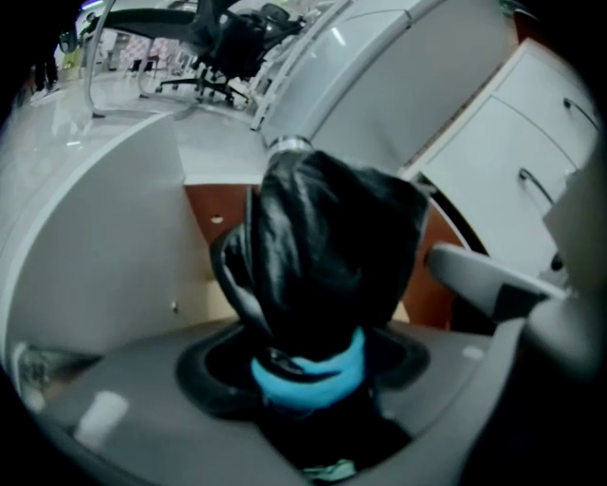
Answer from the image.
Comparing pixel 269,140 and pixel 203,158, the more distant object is pixel 269,140.
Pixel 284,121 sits 16.3 inches from the camera.
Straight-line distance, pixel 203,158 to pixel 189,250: 14.6 inches.
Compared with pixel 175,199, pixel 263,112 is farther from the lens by 21.0 inches.
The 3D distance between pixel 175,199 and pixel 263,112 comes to 34.7 inches.
